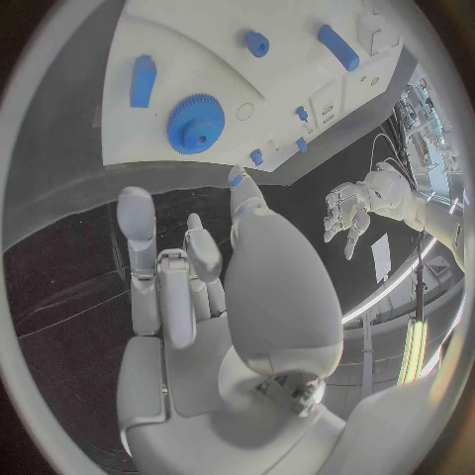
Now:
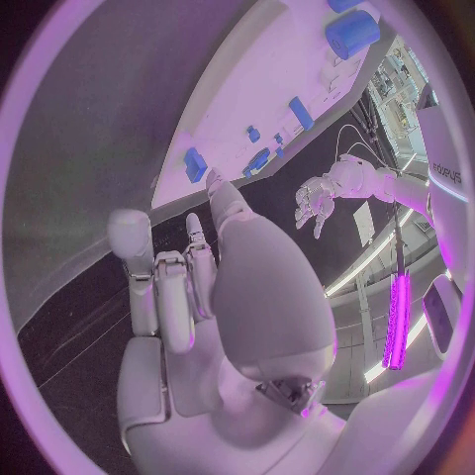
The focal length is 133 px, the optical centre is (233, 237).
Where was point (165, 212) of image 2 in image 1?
[137, 177]
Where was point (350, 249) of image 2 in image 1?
[363, 284]
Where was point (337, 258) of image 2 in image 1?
[348, 291]
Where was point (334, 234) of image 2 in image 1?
[349, 263]
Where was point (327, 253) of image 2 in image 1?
[338, 284]
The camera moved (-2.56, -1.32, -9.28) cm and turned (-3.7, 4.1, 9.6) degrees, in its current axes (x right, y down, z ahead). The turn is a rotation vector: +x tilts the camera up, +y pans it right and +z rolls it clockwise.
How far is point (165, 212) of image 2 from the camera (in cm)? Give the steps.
In image 1: (137, 177)
Lens distortion: too large to triangulate
Estimated depth ≈ 22.7 cm
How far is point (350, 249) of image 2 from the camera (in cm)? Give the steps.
In image 1: (363, 284)
Lens distortion: too large to triangulate
Estimated depth ≈ 97.3 cm
